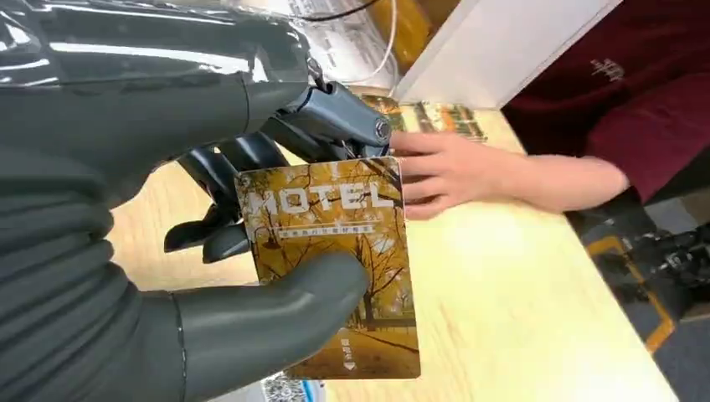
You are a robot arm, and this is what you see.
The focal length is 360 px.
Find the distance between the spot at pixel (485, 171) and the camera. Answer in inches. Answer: 14.4 inches.
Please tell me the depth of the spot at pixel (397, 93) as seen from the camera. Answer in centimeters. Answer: That's 41.8 centimeters.
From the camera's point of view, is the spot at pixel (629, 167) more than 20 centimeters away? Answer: yes
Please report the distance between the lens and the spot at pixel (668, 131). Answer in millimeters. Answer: Estimated at 441 millimeters.
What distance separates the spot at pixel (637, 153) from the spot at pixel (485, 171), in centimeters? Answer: About 24.0 centimeters, straight-line.
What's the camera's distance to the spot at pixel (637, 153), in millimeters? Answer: About 449 millimeters.
